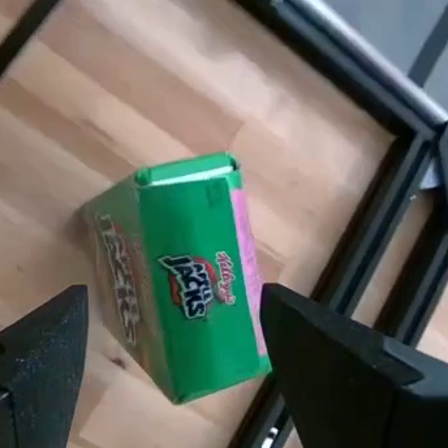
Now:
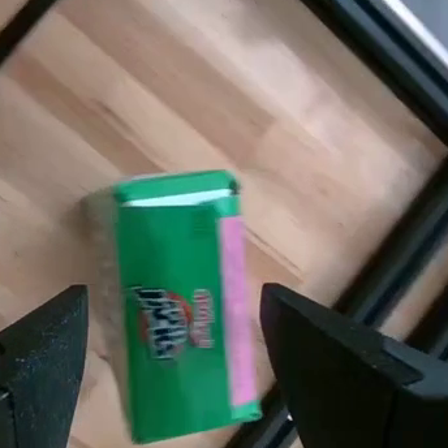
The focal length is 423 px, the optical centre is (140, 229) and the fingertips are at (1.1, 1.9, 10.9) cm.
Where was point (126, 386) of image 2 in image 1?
[163, 352]
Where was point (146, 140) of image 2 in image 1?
[131, 150]
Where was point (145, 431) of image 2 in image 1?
[185, 388]
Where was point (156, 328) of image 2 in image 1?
[187, 290]
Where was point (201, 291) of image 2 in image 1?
[221, 253]
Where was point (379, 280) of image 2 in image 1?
[351, 259]
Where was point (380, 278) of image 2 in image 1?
[352, 256]
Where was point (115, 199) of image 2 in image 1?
[136, 183]
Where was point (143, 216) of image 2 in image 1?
[165, 193]
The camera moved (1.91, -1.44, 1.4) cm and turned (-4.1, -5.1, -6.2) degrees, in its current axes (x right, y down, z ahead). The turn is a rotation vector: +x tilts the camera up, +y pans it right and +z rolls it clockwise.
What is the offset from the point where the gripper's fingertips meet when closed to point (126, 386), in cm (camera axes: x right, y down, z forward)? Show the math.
Match in image 1: (163, 352)
Lens distortion: small
Without the rotation = (163, 352) rotated by (4.1, 5.1, 6.2) degrees = (189, 324)
Disparity in x = 189 - 126 = 63 px
Pixels from centre = 189 - 140 = 49 px
Depth = (focal length * move right - pixels from centre * move ahead) / disparity = (423 * 1.91 - 49 * 1.4) / 63 = (807.93 - 68.6) / 63 = 739.33 / 63 = 11.7 cm
Right of the camera = (x - centre x) * depth / focal length = (126 - 140) * 11.7 / 423 = -0.4 cm
Down from the camera = (y - centre y) * depth / focal length = (386 - 229) * 11.7 / 423 = 4.3 cm
From the fingertips = (right, down, depth) - fingertips = (-0.4, 4.3, 11.7) - (1.1, 1.9, 10.9) = (-1.5, 2.4, 0.8) cm
Between the fingers? no
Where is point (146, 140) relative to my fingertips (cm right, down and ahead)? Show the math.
Match in image 1: (131, 150)
Lens distortion: small
Without the rotation = (131, 150) rotated by (4.1, 5.1, 6.2) degrees = (179, 119)
Disparity in x = 179 - 146 = 33 px
Pixels from centre = 179 - 140 = 39 px
Depth = (focal length * move right - pixels from centre * move ahead) / disparity = (423 * 1.91 - 39 * 1.4) / 33 = (807.93 - 54.6) / 33 = 753.33 / 33 = 22.8 cm
Right of the camera = (x - centre x) * depth / focal length = (146 - 140) * 22.8 / 423 = 0.3 cm
Down from the camera = (y - centre y) * depth / focal length = (140 - 229) * 22.8 / 423 = -4.8 cm
From the fingertips = (right, down, depth) - fingertips = (0.3, -4.8, 22.8) - (1.1, 1.9, 10.9) = (-0.8, -6.7, 11.9) cm
Between the fingers? no
